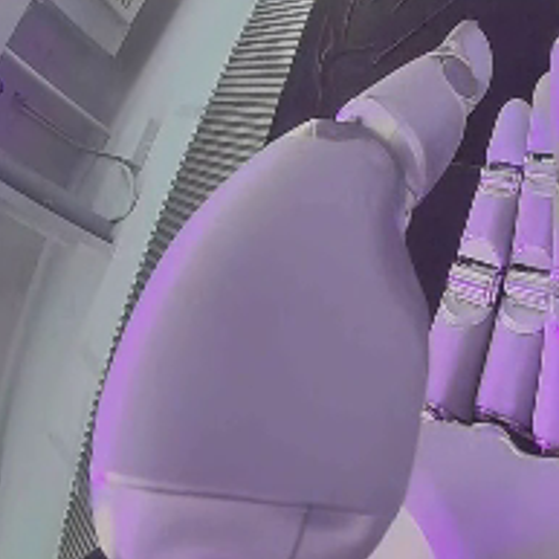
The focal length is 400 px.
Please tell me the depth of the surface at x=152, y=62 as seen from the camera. Around 173 cm.
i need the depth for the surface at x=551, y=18 65 cm.
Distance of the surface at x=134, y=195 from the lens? I'd estimate 147 cm.
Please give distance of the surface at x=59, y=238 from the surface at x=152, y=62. roughly 76 cm
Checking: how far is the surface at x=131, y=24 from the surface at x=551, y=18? I'd say 183 cm.
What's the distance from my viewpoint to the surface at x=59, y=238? Close to 150 cm.
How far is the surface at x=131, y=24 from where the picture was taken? Close to 175 cm.
